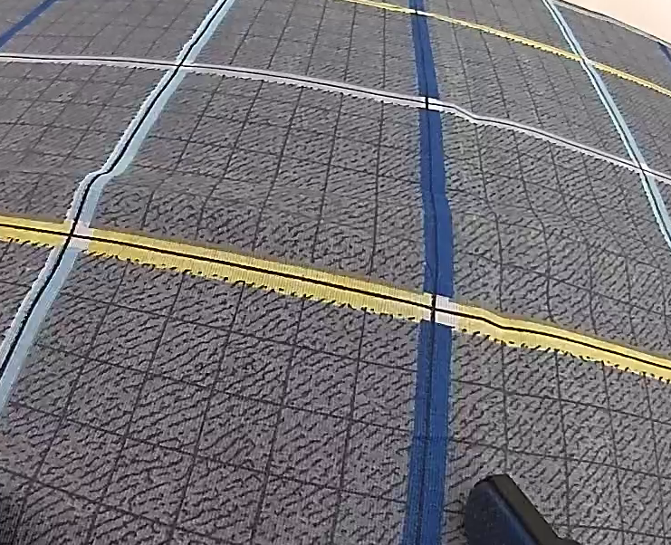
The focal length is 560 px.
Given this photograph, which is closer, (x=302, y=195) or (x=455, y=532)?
(x=455, y=532)

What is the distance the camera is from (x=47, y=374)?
0.393ft

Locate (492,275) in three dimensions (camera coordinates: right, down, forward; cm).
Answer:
(4.7, 0.0, 16.2)

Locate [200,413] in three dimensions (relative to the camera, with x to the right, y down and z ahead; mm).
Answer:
(-30, 32, 120)

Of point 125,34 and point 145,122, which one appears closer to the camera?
point 145,122

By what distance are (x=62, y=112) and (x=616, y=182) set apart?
223 mm

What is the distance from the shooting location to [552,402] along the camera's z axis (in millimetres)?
136

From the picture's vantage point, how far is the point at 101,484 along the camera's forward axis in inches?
4.13

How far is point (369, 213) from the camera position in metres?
0.172

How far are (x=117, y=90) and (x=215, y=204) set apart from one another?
0.269 ft

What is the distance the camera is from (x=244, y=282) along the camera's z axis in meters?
0.147

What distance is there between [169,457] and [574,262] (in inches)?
5.40

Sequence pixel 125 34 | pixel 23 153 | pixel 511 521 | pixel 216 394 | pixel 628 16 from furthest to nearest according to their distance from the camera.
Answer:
pixel 628 16 → pixel 125 34 → pixel 23 153 → pixel 216 394 → pixel 511 521

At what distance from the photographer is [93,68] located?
21.5cm

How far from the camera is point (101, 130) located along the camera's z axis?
184mm

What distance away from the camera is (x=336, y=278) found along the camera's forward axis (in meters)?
0.153

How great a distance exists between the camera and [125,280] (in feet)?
0.466

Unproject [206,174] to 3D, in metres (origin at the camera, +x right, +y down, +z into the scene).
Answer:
(-0.041, -0.032, 0.175)

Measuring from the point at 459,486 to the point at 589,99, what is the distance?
0.224 meters

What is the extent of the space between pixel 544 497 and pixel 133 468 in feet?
0.312

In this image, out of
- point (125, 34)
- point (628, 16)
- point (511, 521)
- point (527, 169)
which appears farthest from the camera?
point (628, 16)

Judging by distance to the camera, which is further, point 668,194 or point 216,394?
point 668,194

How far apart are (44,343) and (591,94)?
27.7 cm
